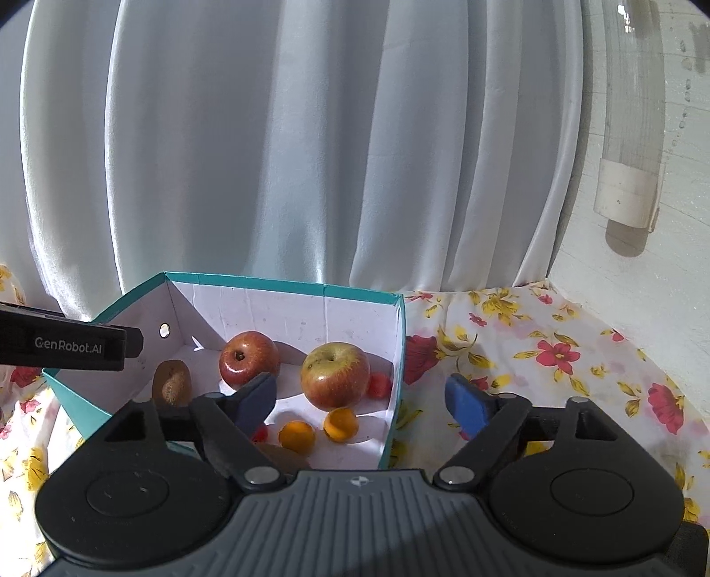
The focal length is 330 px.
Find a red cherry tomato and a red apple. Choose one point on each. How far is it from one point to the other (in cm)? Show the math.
Red cherry tomato: at (380, 383), depth ≈ 32.7 cm
Red apple: at (336, 369), depth ≈ 29.2 cm
Offset across the image ≈ 4.8 cm
Depth offset = 32.7 - 29.2 = 3.5 cm
Total distance = √(offset across the image² + depth offset²) = √(4.8² + 3.5²) = 5.9 cm
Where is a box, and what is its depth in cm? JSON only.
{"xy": [186, 315], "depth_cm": 37.6}
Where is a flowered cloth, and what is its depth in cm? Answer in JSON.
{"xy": [526, 341], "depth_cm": 42.6}
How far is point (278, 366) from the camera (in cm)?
33.0
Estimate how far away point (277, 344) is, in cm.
37.1
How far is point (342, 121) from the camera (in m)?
0.373
